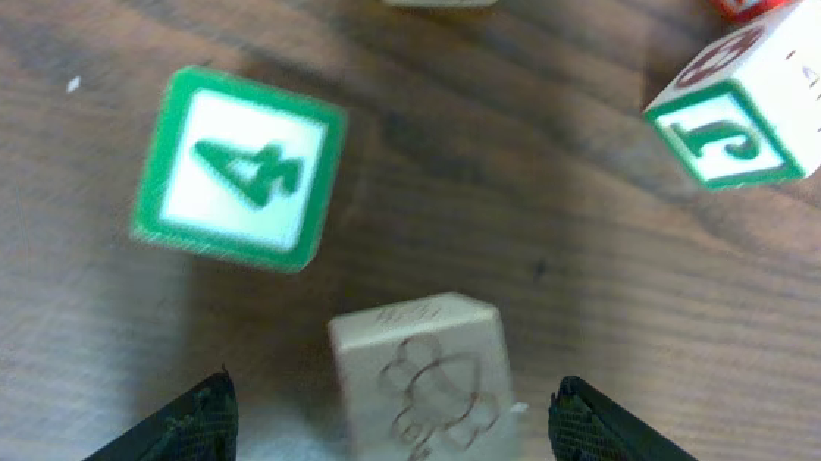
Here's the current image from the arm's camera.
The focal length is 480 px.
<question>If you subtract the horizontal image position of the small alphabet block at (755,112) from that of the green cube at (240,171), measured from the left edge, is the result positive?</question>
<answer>no</answer>
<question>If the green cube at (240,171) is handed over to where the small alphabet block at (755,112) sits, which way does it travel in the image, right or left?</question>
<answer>right</answer>
